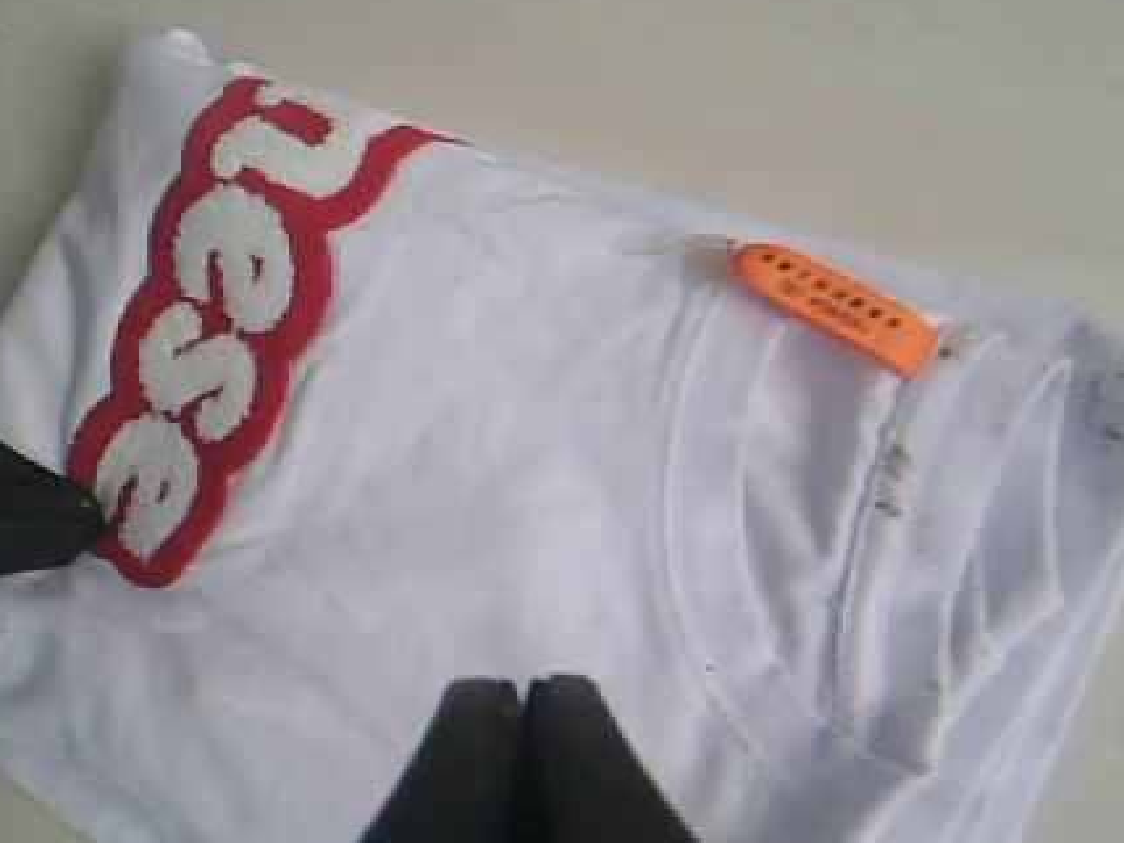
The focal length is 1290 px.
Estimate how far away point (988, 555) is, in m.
0.32
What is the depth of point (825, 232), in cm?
35.5
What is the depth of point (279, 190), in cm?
41.0
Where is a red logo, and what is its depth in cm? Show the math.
Pixel: (287, 164)
Endpoints: (106, 508), (333, 97)
Size in pixels = sqrt((333 - 106)^2 + (508 - 97)^2) = 470 px
Physical size ≈ 14.8 cm
Distance = focal length * physical size / size in pixels = 1290 * 14.8 / 470 = 40.6 cm
